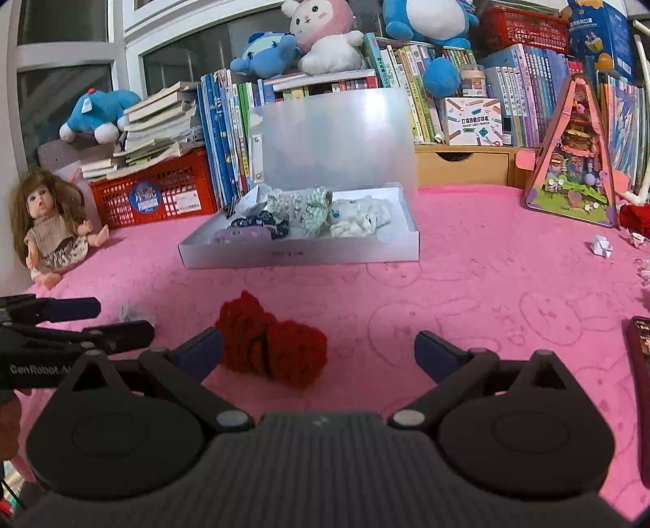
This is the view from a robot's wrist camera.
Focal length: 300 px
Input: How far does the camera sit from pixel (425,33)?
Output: From the viewpoint of this photo, pixel (425,33) is 0.474 m away.
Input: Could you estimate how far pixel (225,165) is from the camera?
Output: From the lens, pixel (225,165) is about 0.592 m away.
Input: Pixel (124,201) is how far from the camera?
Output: Along the camera's viewing axis, pixel (124,201) is 0.635 m out.
